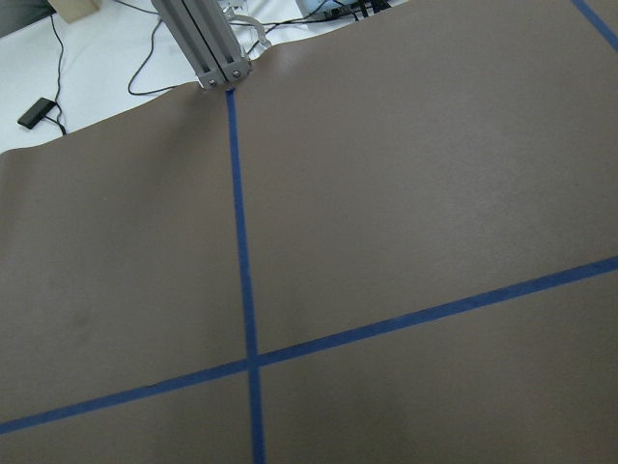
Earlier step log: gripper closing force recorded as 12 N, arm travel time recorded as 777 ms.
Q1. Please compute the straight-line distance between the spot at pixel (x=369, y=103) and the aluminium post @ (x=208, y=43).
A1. Around 20.8 cm.

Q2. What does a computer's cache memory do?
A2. It keeps frequently used data close to the processor so it can be reached more quickly.

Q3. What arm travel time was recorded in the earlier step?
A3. 777 ms

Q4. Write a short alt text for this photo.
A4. A brown surface marked with crossing blue lines, with a metal post and black cables near the top edge.

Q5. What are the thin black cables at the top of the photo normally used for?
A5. Cables like these normally carry electrical power or data between devices.

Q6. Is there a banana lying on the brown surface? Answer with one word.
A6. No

